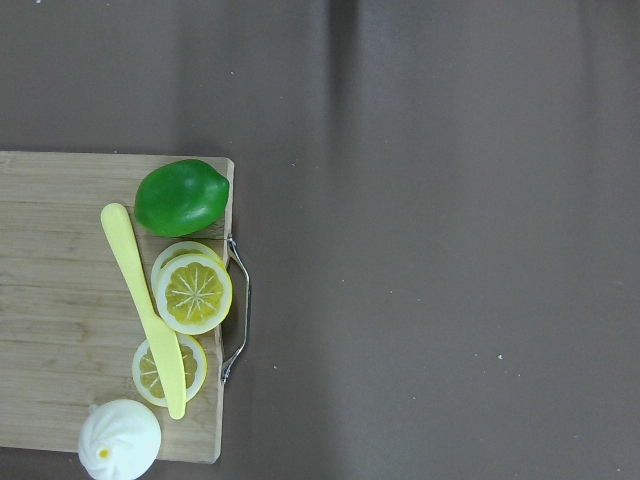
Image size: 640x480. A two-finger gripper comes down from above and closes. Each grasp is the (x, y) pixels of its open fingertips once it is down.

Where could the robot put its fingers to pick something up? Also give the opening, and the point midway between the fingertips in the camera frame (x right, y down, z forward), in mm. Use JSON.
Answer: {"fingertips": [[167, 160], [207, 244]], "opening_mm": 71, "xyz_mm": [-101, -28, 349]}

